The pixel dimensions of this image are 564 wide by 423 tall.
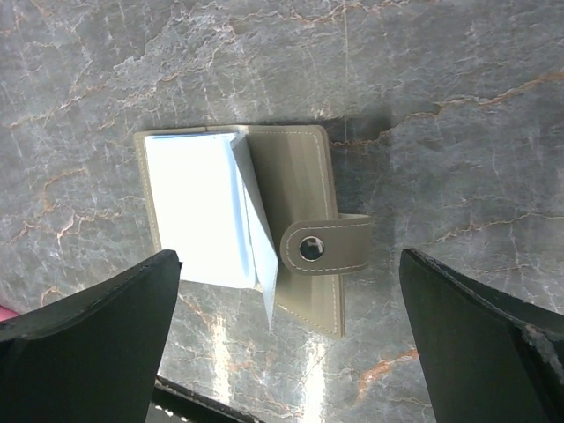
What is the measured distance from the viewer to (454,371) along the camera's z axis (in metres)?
0.099

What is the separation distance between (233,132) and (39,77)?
7.06 inches

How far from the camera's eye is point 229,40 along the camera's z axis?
0.208 m

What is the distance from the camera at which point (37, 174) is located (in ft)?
1.069

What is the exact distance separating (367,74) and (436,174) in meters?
0.058

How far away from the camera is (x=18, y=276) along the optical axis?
0.391m

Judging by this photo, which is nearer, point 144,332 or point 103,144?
point 144,332

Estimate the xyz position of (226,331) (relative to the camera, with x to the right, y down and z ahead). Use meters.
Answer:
(-0.040, 0.086, 0.274)

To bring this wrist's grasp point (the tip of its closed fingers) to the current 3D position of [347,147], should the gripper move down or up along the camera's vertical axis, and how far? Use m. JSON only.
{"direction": "up", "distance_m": 0.050}

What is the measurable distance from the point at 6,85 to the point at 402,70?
312 mm

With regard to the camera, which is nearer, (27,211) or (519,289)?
(519,289)

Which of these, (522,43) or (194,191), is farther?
(194,191)

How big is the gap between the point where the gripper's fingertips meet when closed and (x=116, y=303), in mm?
69

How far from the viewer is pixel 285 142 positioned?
0.182 metres

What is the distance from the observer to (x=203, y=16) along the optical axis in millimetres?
212

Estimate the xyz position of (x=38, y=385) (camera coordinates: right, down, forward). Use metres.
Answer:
(-0.043, 0.031, 0.068)

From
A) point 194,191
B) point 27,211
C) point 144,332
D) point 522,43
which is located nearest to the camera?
point 144,332

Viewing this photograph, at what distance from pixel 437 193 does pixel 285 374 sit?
0.160 metres

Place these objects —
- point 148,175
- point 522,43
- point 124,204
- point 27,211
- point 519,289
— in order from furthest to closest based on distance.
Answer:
1. point 27,211
2. point 124,204
3. point 148,175
4. point 519,289
5. point 522,43

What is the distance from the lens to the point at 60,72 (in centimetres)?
27.8

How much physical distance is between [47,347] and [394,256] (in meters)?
0.164

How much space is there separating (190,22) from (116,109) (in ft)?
0.279

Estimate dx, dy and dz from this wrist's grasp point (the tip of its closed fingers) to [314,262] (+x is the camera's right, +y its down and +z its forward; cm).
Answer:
(1.0, 0.3, 0.6)

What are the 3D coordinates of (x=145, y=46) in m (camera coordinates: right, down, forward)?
(-0.084, -0.102, 0.236)

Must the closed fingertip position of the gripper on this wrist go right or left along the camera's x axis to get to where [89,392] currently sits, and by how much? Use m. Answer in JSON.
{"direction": "left", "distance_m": 0.046}

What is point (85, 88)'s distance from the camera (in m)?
0.271

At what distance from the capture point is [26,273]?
1.254ft
